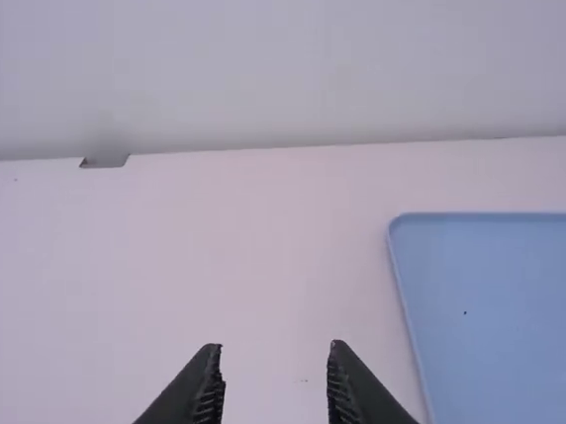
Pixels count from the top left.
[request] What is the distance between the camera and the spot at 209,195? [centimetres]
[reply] approx. 48.3 cm
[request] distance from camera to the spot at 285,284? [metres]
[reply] approx. 0.371 m
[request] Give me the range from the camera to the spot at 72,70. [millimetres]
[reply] approx. 508 mm
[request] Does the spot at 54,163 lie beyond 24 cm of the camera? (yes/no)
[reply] yes
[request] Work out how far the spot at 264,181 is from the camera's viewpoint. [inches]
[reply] approx. 19.8 in
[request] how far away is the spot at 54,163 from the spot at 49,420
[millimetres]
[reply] approx. 389 mm
